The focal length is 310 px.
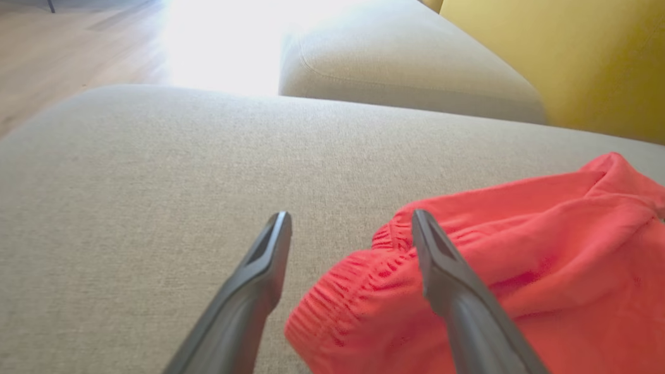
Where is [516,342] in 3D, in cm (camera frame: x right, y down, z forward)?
(3.7, 3.1, 5.9)

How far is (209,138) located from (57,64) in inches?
51.35

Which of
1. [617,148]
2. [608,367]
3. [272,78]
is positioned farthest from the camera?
[272,78]

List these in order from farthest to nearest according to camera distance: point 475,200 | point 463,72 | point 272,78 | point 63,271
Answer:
point 272,78
point 463,72
point 475,200
point 63,271

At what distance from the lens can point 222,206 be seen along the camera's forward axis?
0.221 metres

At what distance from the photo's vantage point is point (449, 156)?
306mm

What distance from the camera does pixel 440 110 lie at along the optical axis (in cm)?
60.4

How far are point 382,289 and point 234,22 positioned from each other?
2.078m

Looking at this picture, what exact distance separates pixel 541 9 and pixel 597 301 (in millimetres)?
888

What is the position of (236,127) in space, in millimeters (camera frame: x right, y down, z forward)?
(-92, -57, 305)

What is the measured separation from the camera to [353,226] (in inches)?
8.58

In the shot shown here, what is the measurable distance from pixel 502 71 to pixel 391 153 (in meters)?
0.573

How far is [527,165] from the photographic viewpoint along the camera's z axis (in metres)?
0.311

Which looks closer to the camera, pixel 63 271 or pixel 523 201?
pixel 63 271

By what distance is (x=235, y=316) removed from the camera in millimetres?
70

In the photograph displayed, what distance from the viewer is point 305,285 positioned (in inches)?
7.09

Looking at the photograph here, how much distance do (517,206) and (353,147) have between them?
149 millimetres

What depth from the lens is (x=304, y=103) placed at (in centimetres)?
37.3

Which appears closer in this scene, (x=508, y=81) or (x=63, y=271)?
(x=63, y=271)

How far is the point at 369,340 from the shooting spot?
11.7 centimetres

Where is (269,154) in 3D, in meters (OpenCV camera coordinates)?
(-0.054, -0.028, 0.274)

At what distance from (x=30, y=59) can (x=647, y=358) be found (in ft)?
5.621

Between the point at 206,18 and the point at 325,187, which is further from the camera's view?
the point at 206,18
